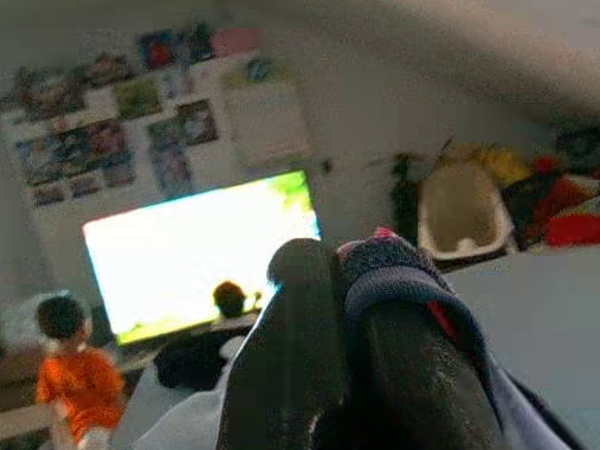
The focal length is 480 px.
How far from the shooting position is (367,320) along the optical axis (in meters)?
0.068

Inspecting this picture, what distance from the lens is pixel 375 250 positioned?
0.265 feet

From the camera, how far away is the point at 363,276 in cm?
7.5

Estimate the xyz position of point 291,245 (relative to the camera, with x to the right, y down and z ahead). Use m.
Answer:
(-0.001, 0.004, 0.085)

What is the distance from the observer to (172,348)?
754 mm

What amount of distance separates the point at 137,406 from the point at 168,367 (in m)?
0.074

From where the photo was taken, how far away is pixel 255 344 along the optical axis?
0.216 ft

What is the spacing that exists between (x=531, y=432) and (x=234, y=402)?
0.046 m

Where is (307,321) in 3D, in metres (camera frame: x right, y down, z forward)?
(0.001, 0.013, 0.065)

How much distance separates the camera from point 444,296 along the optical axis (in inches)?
2.76

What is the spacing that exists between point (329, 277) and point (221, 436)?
0.028m

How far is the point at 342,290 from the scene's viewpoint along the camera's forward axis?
7.5cm

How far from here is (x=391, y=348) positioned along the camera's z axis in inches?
2.49

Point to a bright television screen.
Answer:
(198, 256)

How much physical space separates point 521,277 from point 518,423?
85.3 cm
